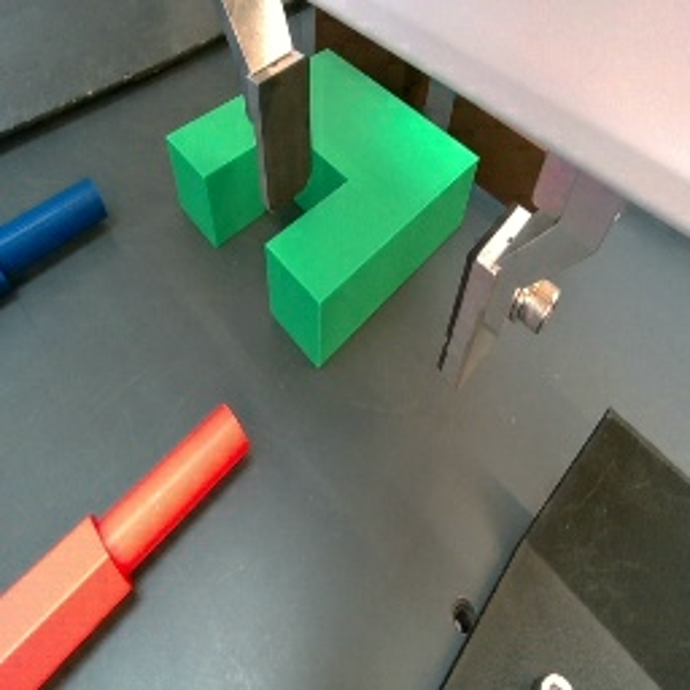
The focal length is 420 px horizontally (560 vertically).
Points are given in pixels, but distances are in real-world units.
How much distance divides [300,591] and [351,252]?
90mm

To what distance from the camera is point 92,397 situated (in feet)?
0.515

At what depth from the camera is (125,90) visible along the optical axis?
0.252 m

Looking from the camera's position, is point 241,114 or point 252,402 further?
point 241,114

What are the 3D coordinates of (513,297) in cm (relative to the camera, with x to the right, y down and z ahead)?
(4.4, -0.9, 10.5)

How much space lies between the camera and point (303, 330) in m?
0.164

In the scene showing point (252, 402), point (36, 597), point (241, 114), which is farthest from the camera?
point (241, 114)

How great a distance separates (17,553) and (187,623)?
0.057 metres

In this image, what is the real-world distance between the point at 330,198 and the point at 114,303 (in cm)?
9.7

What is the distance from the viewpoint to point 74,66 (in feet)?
0.753

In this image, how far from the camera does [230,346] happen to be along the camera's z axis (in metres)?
0.171

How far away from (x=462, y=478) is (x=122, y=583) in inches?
4.37

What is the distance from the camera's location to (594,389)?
172mm

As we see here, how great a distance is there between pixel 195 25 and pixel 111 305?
166 mm

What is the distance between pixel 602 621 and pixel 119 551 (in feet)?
0.464

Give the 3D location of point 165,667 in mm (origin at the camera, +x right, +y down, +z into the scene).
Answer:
(-49, 68, 119)

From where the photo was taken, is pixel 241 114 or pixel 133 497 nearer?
pixel 133 497

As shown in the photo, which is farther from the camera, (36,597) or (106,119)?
(106,119)

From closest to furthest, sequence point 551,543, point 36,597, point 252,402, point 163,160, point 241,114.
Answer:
point 36,597 → point 551,543 → point 252,402 → point 241,114 → point 163,160

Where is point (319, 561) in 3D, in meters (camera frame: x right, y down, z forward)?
(-0.006, 0.052, 0.135)

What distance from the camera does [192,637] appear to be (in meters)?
0.123

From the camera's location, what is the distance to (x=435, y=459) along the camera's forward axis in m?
0.154

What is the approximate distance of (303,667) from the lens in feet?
0.398
